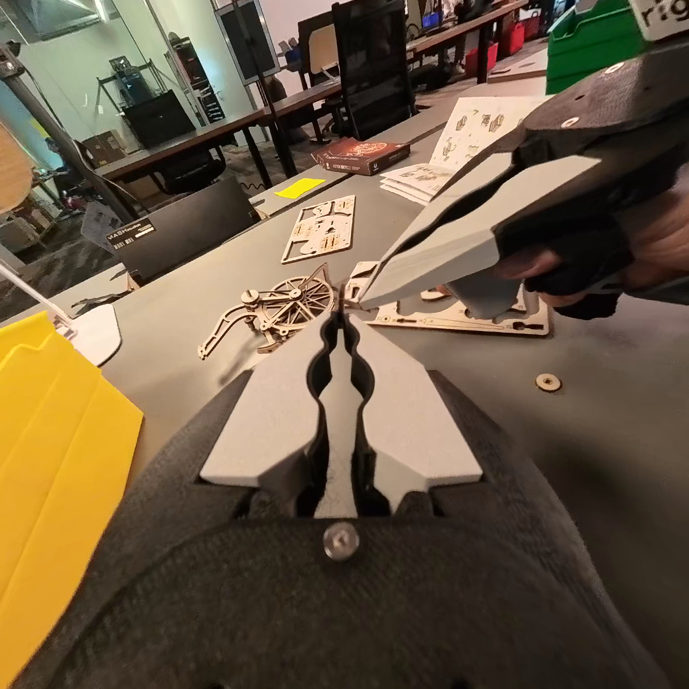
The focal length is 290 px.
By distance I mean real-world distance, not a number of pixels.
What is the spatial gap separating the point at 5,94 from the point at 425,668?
284.45 inches

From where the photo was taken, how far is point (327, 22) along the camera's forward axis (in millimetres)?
2004

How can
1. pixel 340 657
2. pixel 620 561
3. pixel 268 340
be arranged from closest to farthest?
pixel 340 657
pixel 620 561
pixel 268 340

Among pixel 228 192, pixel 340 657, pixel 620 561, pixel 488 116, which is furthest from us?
pixel 228 192

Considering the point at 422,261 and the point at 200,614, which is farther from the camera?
the point at 422,261

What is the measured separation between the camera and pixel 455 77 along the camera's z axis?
4513 mm

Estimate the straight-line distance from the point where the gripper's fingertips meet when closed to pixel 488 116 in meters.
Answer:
0.402

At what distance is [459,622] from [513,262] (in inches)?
4.82

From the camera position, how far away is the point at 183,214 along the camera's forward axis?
0.529 meters

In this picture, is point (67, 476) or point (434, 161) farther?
point (434, 161)

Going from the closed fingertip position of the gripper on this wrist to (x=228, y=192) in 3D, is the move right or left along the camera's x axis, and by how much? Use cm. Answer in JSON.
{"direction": "left", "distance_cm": 22.0}

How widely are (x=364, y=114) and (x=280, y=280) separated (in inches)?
84.60

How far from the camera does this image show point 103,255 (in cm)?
325.1

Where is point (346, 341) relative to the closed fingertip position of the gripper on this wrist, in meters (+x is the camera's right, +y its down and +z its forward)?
(0.001, 0.014, -0.023)

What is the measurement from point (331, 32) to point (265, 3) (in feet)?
15.716

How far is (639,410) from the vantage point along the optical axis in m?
0.146

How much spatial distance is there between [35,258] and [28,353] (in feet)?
19.110

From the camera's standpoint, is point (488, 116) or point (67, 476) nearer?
point (67, 476)

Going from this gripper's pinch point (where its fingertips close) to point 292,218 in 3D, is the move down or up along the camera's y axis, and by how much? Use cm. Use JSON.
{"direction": "up", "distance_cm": 18.8}

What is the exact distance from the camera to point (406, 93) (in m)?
1.947

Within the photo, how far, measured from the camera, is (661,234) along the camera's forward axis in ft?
0.375

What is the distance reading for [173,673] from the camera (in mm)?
37

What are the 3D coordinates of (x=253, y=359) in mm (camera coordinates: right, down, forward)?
(-80, 13, 254)

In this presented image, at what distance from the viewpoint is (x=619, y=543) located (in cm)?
11.5

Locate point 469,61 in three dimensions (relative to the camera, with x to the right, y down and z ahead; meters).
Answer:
(1.812, -4.104, 4.187)

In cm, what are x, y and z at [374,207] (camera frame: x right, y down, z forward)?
(4.2, -19.2, 40.6)

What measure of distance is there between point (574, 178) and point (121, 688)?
0.536 ft
